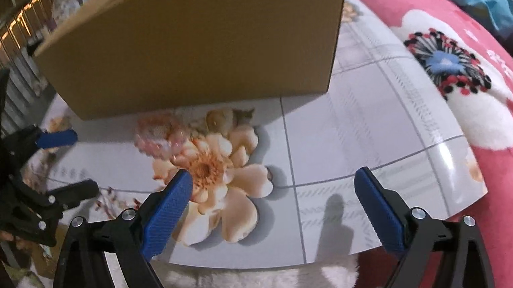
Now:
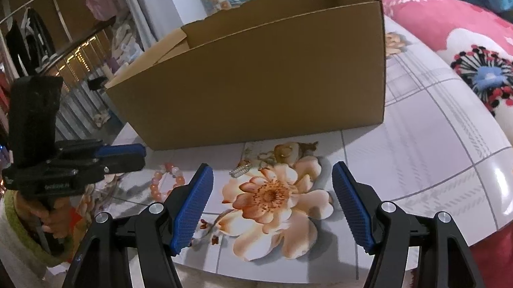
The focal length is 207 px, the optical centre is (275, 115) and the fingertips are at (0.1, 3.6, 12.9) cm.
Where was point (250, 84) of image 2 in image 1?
[185, 43]
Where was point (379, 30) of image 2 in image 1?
out of view
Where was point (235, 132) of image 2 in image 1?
[165, 97]
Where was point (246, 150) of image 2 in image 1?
[176, 117]
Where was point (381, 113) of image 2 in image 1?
[326, 82]
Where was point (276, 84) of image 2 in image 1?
[215, 45]
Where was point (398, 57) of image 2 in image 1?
[349, 26]
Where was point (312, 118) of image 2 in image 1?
[250, 83]
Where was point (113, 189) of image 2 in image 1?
[48, 170]
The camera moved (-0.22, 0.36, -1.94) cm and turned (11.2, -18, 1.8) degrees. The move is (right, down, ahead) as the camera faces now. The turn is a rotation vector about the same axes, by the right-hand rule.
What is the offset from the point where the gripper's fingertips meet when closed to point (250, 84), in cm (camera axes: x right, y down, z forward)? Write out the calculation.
In image 1: (185, 43)
Lens distortion: too large to triangulate
Depth ~ 16.0 cm
Right of the camera = (x - centre x) * depth / focal length = (250 - 275) * 16.0 / 207 = -1.9 cm
Down from the camera = (y - centre y) * depth / focal length = (84 - 115) * 16.0 / 207 = -2.4 cm
Offset = (right, down, depth) - fingertips = (-1.9, -2.4, 16.0) - (0.1, 3.6, 12.9) = (-2.0, -6.0, 3.1) cm
Would closing now pinch that exact spot? no
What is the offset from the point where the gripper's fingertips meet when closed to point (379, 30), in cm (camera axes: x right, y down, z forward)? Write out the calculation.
In image 1: out of view, so can't triangulate
Depth ~ 11.7 cm
Right of the camera ~ 6.9 cm
Down from the camera ~ -5.7 cm
Offset = (right, down, depth) - fingertips = (6.9, -5.7, 11.7) - (0.1, 3.6, 12.9) = (6.8, -9.3, -1.2) cm
Would closing now pinch that exact spot? no
